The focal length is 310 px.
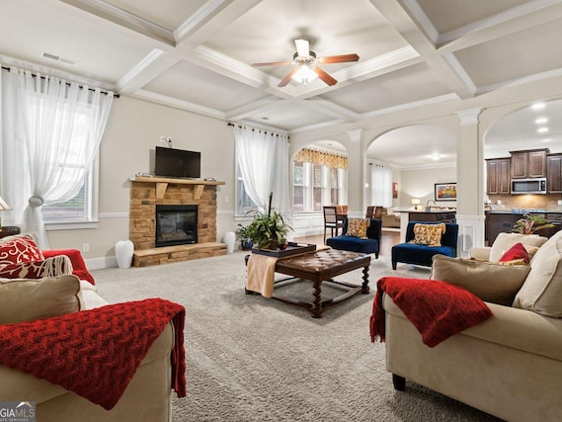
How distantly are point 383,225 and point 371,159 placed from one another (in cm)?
263

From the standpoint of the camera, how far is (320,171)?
9.84 meters

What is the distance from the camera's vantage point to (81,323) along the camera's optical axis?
104cm

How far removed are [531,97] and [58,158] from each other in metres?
6.52

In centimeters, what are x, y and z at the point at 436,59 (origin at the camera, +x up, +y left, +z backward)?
(169, -173, -338)

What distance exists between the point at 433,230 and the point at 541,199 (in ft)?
19.5

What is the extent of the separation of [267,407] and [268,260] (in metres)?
1.69

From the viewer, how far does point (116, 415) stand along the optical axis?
3.62ft

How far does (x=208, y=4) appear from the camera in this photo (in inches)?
108

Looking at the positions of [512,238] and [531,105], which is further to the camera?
[531,105]

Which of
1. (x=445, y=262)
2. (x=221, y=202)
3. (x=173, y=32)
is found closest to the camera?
(x=445, y=262)

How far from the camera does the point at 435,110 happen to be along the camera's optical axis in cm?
503

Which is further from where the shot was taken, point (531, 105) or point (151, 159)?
point (151, 159)

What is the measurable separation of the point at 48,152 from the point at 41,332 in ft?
13.8

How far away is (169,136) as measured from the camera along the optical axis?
549cm

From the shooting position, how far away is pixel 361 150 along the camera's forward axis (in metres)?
6.04

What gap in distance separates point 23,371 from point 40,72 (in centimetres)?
465

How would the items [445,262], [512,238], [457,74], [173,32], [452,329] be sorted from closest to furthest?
1. [452,329]
2. [445,262]
3. [512,238]
4. [173,32]
5. [457,74]

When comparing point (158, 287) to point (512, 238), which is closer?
point (512, 238)

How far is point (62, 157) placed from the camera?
4.35 m

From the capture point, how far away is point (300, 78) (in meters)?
3.65

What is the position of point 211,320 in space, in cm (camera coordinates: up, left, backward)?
(-96, 60, -271)

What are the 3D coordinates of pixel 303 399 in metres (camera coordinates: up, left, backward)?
(-1.01, -0.12, -1.64)
